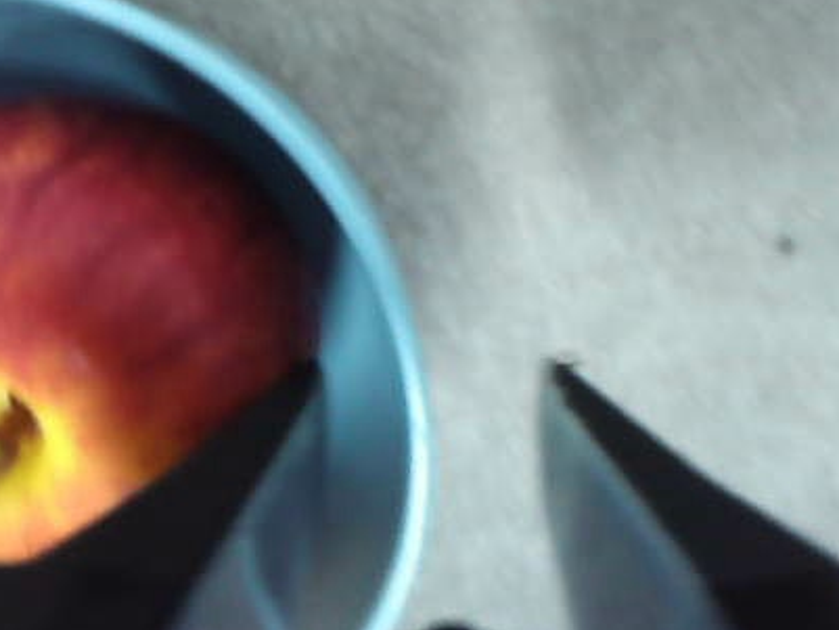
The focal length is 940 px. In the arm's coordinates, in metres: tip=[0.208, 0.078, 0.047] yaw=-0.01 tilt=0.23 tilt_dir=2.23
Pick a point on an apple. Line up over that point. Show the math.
Apple: at (42, 289)
Where the gripper would land: (438, 384)
Offset right in the image ≈ -0.046 m
Offset up in the image ≈ 0.018 m
Image right, in the arm's axes = (cos(yaw), sin(yaw)) = (cos(-0.01), sin(-0.01)) = (1.000, -0.010)
Image up, in the arm's axes = (-sin(yaw), cos(yaw)) = (0.010, 1.000)
Move = offset right · image right + offset up · image up = -0.046 · (1.000, -0.010) + 0.018 · (0.010, 1.000) = (-0.046, 0.018) m
New position = tip + move = (0.208, 0.078) + (-0.046, 0.018) = (0.162, 0.096) m
Distance to move = √((-0.046)² + 0.018²) = 0.049 m
Lined up before moving (within 0.02 m)? 0.049 ≥ 0.02, so no
